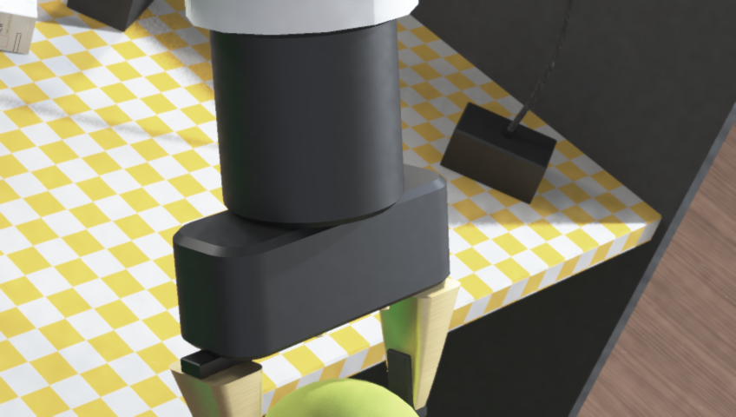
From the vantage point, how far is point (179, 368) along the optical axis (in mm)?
607

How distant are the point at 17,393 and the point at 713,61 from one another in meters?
0.672

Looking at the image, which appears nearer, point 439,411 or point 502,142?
point 502,142

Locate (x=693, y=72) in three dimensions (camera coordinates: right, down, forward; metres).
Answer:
(0.281, -0.117, 1.451)

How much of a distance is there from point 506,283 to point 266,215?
0.775 meters

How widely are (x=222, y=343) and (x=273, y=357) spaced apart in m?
0.607

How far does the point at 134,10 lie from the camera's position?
147.3 cm

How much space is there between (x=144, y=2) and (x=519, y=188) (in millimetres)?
372

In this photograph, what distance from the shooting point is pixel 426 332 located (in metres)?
0.667

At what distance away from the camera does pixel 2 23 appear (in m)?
1.375

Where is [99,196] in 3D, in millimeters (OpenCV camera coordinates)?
(-205, -9, 1280)

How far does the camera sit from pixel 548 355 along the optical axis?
1.644 m

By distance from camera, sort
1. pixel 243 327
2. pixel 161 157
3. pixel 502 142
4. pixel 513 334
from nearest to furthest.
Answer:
pixel 243 327 → pixel 161 157 → pixel 502 142 → pixel 513 334

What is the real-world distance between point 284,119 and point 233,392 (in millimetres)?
99

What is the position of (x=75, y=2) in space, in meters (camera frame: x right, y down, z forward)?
(-0.255, -0.180, 1.467)

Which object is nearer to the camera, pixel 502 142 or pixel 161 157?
pixel 161 157

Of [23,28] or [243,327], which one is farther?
[23,28]

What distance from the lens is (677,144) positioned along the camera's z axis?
1.481 metres

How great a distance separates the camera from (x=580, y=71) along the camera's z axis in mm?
1534

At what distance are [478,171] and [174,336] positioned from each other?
0.377 meters

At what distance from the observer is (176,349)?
117.2 cm

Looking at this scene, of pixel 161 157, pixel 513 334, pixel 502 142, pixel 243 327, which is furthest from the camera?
pixel 513 334

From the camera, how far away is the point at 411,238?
25.07 inches
